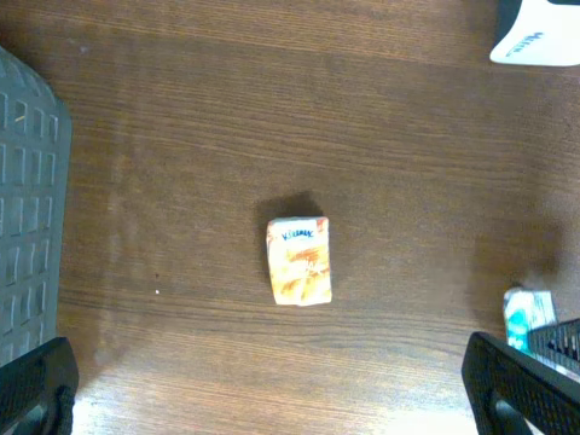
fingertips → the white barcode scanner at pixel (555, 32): 35.2 centimeters
